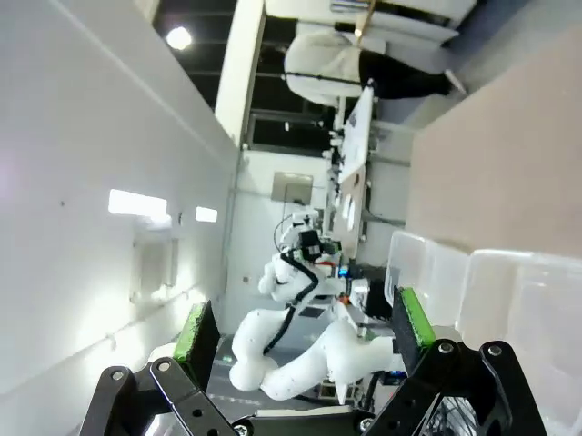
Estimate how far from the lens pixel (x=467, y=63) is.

2.12 m

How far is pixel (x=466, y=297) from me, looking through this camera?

0.65 m

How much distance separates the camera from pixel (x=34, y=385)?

1.35 m

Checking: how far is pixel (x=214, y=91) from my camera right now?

4.74 m

